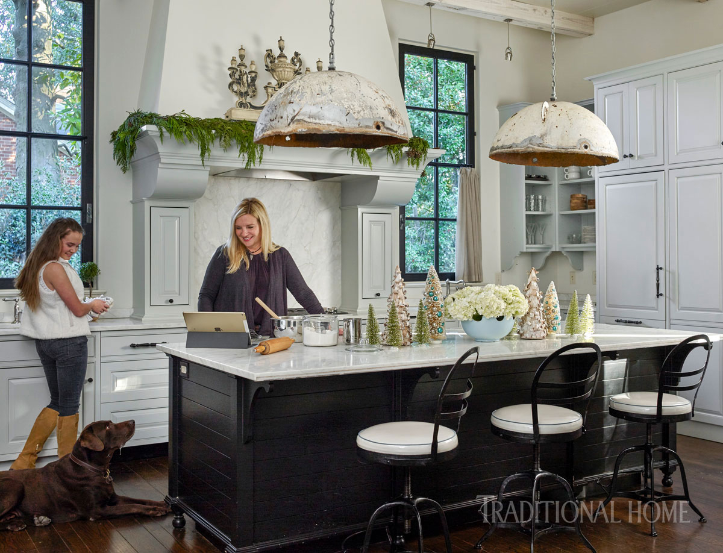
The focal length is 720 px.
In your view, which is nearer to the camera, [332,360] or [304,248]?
[332,360]

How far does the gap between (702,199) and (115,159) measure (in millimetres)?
4294

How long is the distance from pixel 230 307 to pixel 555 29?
4390 mm

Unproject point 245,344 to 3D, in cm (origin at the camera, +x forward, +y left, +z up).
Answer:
(336, 54, -32)

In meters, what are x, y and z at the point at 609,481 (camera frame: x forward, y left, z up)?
(4.10, -1.42, -1.18)

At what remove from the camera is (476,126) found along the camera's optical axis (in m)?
6.90

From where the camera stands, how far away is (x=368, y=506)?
3.22 m

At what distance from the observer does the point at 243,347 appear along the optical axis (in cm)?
336

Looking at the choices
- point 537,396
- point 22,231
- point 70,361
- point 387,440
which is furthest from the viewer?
point 22,231

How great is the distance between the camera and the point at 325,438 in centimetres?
311

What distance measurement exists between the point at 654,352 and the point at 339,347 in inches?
78.4

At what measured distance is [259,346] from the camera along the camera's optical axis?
3.14m

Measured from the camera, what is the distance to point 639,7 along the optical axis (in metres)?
6.39

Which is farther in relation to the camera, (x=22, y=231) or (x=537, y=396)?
(x=22, y=231)

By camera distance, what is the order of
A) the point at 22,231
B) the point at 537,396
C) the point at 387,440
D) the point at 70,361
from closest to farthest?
the point at 387,440
the point at 537,396
the point at 70,361
the point at 22,231

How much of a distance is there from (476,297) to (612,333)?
1111mm

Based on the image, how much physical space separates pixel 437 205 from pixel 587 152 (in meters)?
3.32

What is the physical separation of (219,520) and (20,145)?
3.29m

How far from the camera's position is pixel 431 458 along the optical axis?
2738 millimetres

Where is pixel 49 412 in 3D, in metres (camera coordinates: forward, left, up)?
(4.21, 1.84, -0.80)

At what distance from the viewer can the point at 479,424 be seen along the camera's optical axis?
3525 millimetres

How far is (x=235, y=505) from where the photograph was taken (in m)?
2.92

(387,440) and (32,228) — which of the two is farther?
(32,228)
